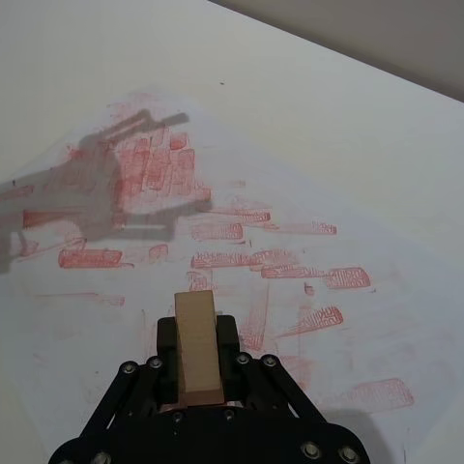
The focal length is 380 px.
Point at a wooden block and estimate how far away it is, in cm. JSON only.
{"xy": [194, 311], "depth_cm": 16.1}
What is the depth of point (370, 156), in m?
0.217
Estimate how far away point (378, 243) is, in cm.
19.2
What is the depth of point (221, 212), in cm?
21.9
